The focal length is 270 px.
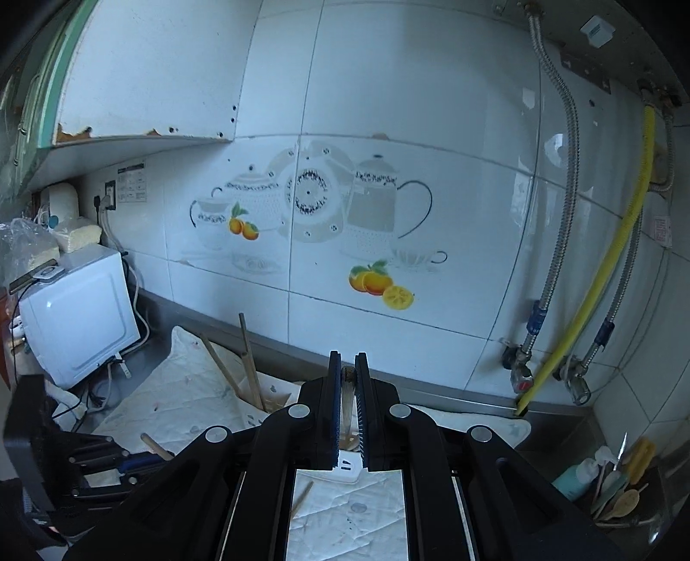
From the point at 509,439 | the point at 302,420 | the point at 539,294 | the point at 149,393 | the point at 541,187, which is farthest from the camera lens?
the point at 149,393

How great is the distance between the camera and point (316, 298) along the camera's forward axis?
42.8cm

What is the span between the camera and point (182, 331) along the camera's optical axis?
0.520m

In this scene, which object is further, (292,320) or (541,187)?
(292,320)

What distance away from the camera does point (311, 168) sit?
0.346m

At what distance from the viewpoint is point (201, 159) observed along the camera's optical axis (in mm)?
387

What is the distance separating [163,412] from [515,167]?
706 millimetres

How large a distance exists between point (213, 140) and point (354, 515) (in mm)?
610

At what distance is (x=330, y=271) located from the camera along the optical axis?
15.74 inches

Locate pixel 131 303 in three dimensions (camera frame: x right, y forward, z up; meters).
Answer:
(-0.540, 0.517, -0.024)

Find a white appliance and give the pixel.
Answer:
(78, 315)

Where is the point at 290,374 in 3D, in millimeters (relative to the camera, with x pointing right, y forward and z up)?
(-100, 476, -152)

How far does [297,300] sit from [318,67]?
0.376 metres

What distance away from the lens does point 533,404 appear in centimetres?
36.3

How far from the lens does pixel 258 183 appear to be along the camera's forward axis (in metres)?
0.377

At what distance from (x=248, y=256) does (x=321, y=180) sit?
185 mm

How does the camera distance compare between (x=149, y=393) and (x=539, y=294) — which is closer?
(x=539, y=294)

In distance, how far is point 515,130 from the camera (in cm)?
24.2
